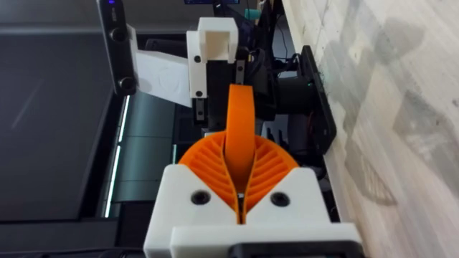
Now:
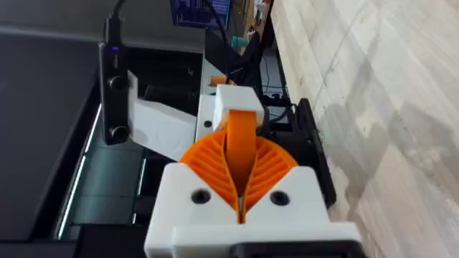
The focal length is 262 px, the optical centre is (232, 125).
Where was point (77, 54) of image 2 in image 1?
[100, 46]
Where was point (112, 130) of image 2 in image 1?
[120, 81]
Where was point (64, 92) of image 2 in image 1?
[92, 84]
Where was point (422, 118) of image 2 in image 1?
[401, 24]
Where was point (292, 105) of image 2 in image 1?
[297, 55]
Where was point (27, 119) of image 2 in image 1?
[63, 112]
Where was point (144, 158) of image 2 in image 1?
[174, 144]
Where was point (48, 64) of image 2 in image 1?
[75, 60]
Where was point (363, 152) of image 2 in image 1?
[355, 78]
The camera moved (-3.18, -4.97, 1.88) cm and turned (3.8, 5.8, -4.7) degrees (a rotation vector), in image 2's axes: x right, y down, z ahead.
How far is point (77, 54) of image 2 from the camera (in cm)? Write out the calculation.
Same point in image 1: (100, 46)
Lens distortion: small
Corrected for the turn = (100, 46) rotated by (-3.8, -5.8, 4.7) degrees = (75, 49)
Parallax in y = 49 - 54 = -5 px, too small to triangulate
Depth by eye ≈ 251.0 cm
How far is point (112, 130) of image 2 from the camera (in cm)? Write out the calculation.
Same point in image 1: (120, 81)
Lens distortion: small
Corrected for the turn = (120, 81) rotated by (-3.8, -5.8, 4.7) degrees = (92, 87)
Parallax in y = 87 - 130 = -43 px
Pixels from centre = 87 - 125 = -38 px
Depth = (focal length · move down - pixels from centre · move ahead) / parallax = (262 · (-4.97) - (-38) · 1.88) / (-43) = (-1302.14 - (-71.44)) / (-43) = -1230.7 / (-43) = 28.6 cm
